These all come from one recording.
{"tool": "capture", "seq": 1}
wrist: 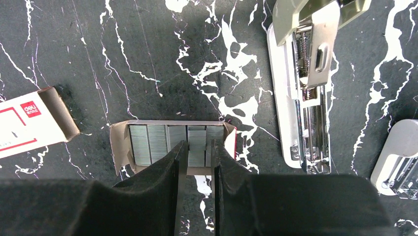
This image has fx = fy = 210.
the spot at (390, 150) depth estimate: 153 mm.
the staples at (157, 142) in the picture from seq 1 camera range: 156 mm.
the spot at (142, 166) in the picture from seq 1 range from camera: 165 mm.
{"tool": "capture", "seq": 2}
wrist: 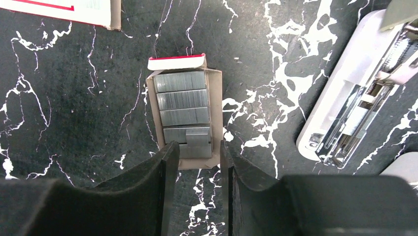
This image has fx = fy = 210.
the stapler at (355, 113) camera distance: 129 mm.
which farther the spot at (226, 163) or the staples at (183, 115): The staples at (183, 115).
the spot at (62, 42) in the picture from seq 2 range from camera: 142 mm.
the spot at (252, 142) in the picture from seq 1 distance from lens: 161 mm.
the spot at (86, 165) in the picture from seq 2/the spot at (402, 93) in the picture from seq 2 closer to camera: The spot at (402, 93) in the picture from seq 2.
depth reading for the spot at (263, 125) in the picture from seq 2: 163 mm.
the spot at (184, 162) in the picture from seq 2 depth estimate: 171 mm.
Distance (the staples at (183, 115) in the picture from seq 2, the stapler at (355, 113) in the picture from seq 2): 111 mm.
